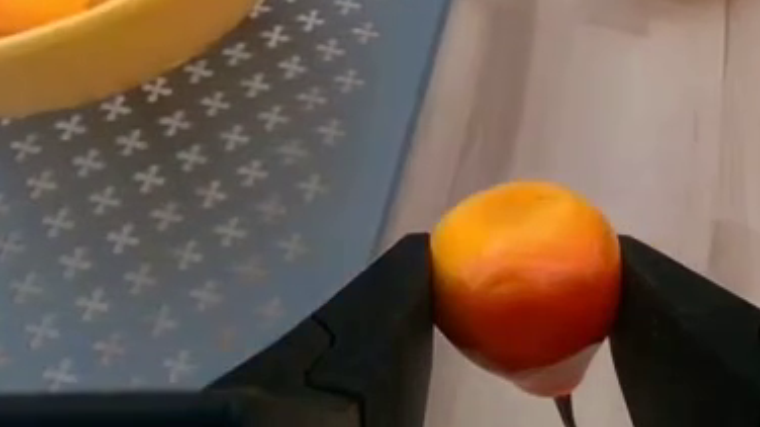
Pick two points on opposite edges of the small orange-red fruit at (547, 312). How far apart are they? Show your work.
Physical size ≈ 2.6 cm
Edge pixels: (433, 282), (611, 329)
Size in pixels = sqrt((611 - 433)^2 + (329 - 282)^2) = 184 px
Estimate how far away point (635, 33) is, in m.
0.382
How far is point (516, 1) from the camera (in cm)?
38.2
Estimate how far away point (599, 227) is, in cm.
9.4
